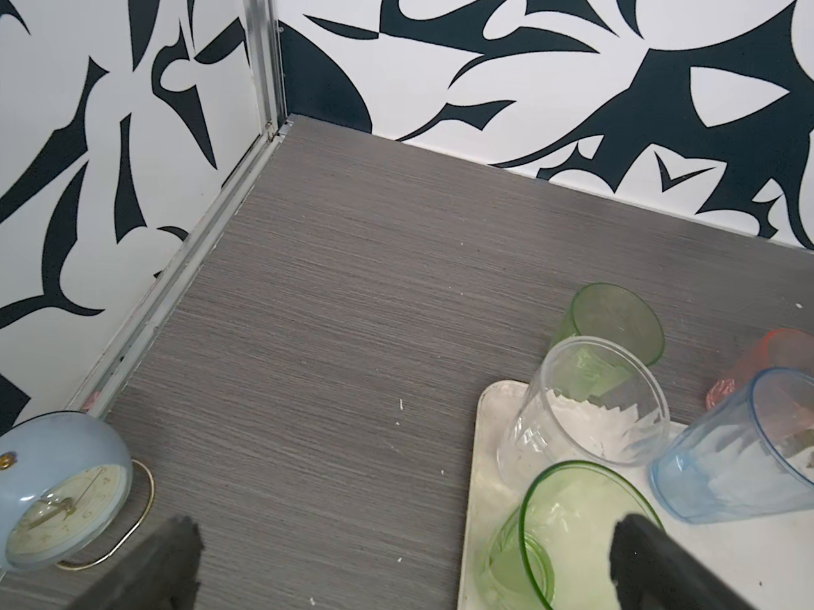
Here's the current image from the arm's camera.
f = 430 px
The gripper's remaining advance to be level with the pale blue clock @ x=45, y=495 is 0.12 m.
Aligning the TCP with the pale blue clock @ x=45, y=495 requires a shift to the left.
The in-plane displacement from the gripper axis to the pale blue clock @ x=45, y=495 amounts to 0.21 m to the left and 0.12 m down.
